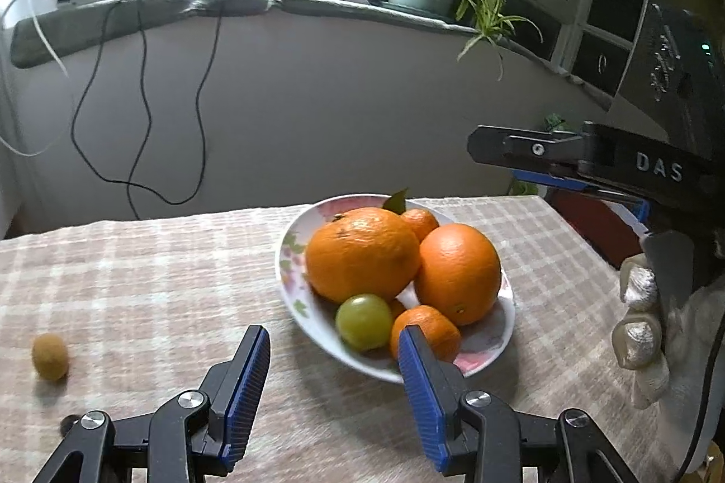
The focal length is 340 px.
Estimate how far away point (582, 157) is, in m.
0.095
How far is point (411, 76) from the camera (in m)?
0.572
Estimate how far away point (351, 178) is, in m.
0.682
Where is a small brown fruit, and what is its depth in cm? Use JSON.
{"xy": [50, 356], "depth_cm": 14.7}
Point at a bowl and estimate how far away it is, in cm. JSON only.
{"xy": [485, 339], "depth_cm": 20.9}
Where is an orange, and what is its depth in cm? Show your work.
Pixel: (367, 250)
Endpoints: (305, 257), (418, 252)
Apparent size = sqrt((418 - 305)**2 + (257 - 252)**2) = 113 px
True size ~ 7.0 cm
Depth = focal length * true size / apparent size = 340 * 7.0 / 113 = 21.1 cm
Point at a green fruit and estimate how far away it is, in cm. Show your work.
Pixel: (364, 321)
Endpoints: (336, 329), (392, 316)
Apparent size = sqrt((392 - 336)**2 + (329 - 316)**2) = 57 px
True size ~ 3.1 cm
Depth = focal length * true size / apparent size = 340 * 3.1 / 57 = 18.5 cm
